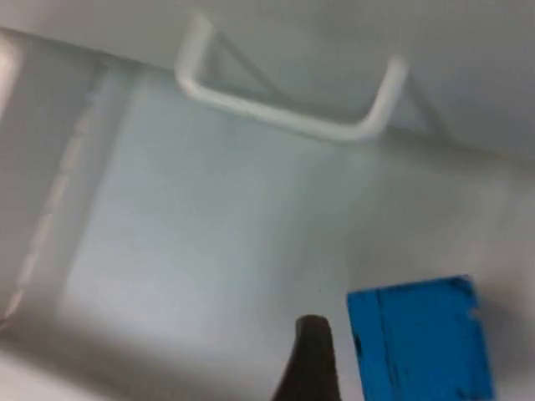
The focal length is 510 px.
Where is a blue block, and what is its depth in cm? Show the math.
Pixel: (419, 333)
Endpoints: (356, 355), (482, 336)
Size in the image = sqrt((482 - 356)^2 + (355 - 336)^2) = 127 px
Actual size: about 5.1 cm
Depth = focal length * actual size / size in the image = 510 * 5.1 / 127 = 20.5 cm
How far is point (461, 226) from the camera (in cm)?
27.8
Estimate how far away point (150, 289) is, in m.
0.31
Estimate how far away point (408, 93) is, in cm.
19.2
